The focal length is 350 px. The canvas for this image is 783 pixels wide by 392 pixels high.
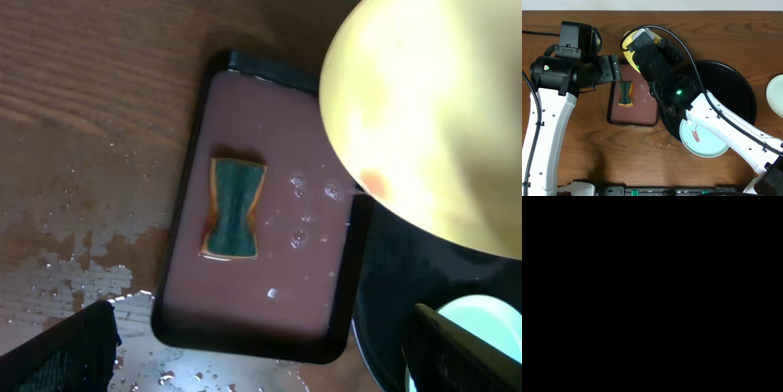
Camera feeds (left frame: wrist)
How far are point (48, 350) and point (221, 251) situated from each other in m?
0.261

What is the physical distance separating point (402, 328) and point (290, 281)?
142 mm

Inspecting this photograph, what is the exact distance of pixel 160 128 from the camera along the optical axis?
0.342 metres

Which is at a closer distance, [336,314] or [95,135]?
[95,135]

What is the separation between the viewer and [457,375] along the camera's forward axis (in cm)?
7.2

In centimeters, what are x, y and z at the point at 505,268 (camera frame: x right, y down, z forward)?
(29.5, 8.7, 42.1)

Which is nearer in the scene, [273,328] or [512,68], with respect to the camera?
[512,68]

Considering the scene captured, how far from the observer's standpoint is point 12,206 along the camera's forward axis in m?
0.315

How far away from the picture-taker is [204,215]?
348 millimetres

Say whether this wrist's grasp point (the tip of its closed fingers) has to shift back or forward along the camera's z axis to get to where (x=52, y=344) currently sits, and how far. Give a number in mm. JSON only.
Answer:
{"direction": "back", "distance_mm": 27}

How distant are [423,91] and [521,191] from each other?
83 mm

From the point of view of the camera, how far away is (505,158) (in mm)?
192

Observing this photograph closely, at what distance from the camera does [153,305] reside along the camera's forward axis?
0.337 metres

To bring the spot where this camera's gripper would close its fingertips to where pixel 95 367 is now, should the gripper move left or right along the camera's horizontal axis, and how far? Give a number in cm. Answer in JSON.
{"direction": "left", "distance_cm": 3.9}

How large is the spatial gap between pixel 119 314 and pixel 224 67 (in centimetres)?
26.2

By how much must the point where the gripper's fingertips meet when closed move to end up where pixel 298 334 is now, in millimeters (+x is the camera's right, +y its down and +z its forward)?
(40, 111, 273)

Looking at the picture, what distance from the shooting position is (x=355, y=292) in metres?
0.356

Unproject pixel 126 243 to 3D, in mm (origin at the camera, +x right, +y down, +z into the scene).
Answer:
(-128, 45, 336)

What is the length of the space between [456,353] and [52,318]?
13.80 inches

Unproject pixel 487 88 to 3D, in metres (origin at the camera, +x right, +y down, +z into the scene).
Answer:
(0.112, -0.053, 0.174)

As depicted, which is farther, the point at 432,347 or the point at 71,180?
the point at 71,180

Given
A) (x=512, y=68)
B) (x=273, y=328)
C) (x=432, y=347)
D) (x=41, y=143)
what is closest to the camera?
(x=432, y=347)

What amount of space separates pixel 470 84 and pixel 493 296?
0.346 m

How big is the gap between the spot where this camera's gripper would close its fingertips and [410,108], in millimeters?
147

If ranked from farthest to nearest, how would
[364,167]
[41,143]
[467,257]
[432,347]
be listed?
1. [467,257]
2. [41,143]
3. [364,167]
4. [432,347]

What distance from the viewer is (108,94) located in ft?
1.090

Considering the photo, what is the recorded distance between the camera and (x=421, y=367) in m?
0.086
